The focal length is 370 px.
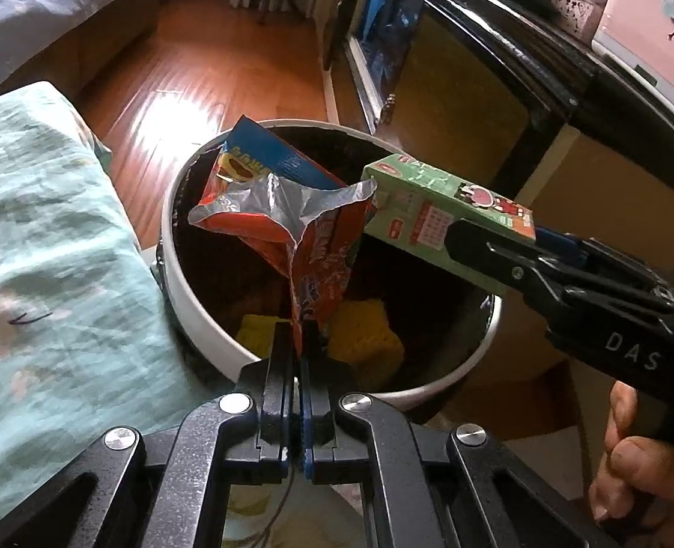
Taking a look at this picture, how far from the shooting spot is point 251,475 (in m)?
0.07

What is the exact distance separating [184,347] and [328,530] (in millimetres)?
110

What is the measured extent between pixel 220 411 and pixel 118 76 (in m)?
1.48

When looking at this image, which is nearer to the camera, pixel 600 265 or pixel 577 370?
pixel 600 265

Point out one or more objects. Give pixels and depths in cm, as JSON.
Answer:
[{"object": "black cabinet", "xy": [489, 41], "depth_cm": 31.1}, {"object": "white round trash bin", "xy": [201, 323], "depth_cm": 14.1}, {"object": "floral green tablecloth", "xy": [8, 263], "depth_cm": 15.0}, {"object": "carton", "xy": [435, 209], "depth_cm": 16.0}]

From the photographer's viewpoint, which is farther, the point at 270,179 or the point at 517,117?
the point at 517,117

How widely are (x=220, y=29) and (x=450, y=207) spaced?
6.392ft

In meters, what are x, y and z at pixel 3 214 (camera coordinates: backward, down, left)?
(-0.163, -0.032, 0.211)

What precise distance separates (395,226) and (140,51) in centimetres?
165.7

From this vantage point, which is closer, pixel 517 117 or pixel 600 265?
pixel 600 265

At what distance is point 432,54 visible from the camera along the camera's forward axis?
439mm

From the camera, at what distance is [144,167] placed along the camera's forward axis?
86.7 centimetres

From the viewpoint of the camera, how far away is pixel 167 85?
1.12m

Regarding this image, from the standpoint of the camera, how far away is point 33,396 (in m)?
0.12

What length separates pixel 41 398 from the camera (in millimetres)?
125

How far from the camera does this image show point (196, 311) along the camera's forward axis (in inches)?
5.54

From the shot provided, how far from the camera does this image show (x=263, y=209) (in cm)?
10.9

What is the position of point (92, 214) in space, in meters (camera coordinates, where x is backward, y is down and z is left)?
(-0.187, -0.033, 0.147)
